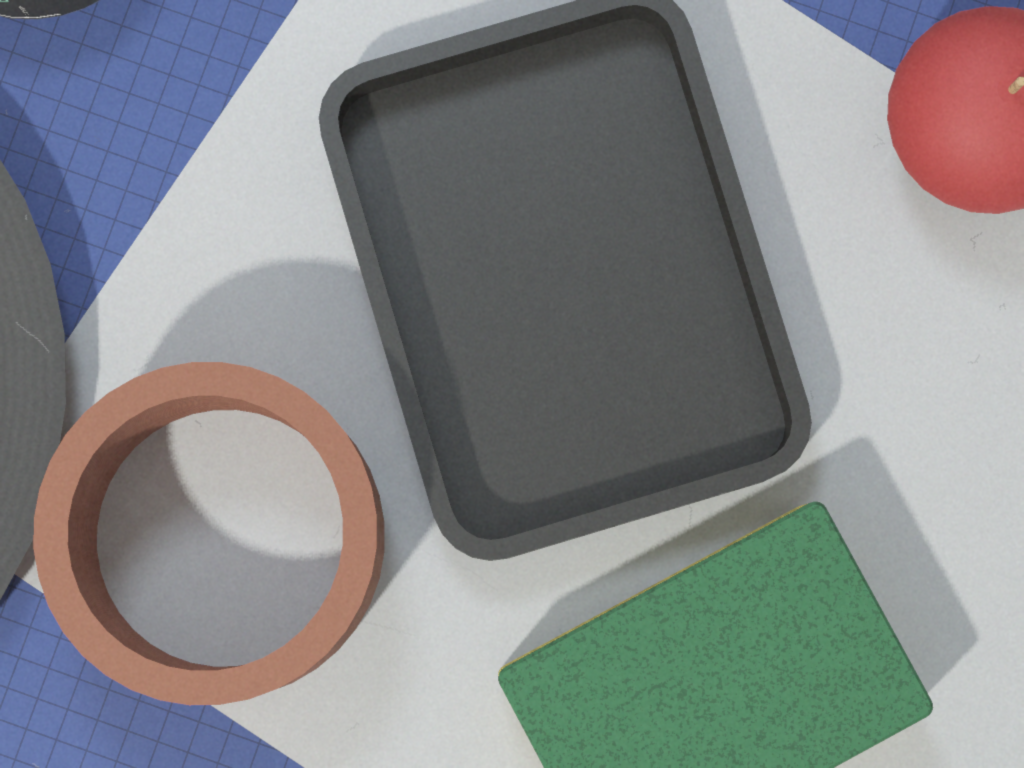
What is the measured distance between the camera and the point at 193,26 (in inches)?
27.75

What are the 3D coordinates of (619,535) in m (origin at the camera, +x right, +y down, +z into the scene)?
(0.032, 0.045, 0.691)

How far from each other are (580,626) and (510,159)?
0.143m

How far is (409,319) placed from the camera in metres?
0.693

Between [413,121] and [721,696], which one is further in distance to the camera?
[413,121]

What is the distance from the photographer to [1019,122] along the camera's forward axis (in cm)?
64.9

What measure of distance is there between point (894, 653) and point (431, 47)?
22.1cm

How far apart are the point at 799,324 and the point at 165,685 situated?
21.5 cm

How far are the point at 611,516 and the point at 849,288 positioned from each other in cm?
10.2

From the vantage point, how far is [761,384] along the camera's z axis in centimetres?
69.3

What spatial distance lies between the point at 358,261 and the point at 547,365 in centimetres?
6.5

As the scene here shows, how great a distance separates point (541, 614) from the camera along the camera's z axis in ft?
2.259

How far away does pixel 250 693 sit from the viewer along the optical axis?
0.638m

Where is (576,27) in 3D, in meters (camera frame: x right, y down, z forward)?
(0.019, -0.107, 0.696)

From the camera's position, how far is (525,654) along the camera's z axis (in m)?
0.676

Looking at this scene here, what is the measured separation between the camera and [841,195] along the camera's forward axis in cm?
70.1

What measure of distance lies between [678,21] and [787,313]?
9.3 cm

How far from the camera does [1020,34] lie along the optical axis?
0.654 metres

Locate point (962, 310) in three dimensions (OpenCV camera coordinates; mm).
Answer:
(135, -22, 698)
